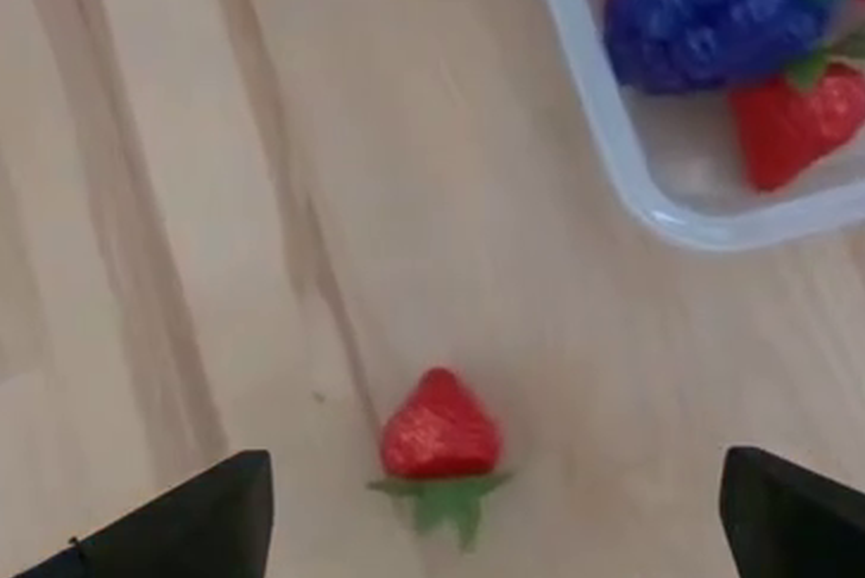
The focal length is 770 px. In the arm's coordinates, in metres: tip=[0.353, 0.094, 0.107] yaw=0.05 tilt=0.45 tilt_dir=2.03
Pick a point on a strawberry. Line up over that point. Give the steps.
Strawberry: pixel (440, 429)
Going straight down, the gripper lands at: (533, 434)
Offset right in the image ≈ -0.022 m
Offset up in the image ≈ 0.003 m
Image right, in the arm's axes = (cos(yaw), sin(yaw)) = (cos(0.05), sin(0.05)) = (0.999, 0.050)
Image up, in the arm's axes = (-sin(yaw), cos(yaw)) = (-0.050, 0.999)
Move = offset right * image right + offset up * image up = -0.022 * (0.999, 0.050) + 0.003 * (-0.050, 0.999) = (-0.022, 0.002) m
Goal = tip + move = (0.353, 0.094) + (-0.022, 0.002) = (0.331, 0.096) m
Length of the move = sqrt((-0.022)^2 + 0.002^2) = 0.022 m
Lined up to begin with (within 0.02 m)? 0.022 >= 0.02, so no
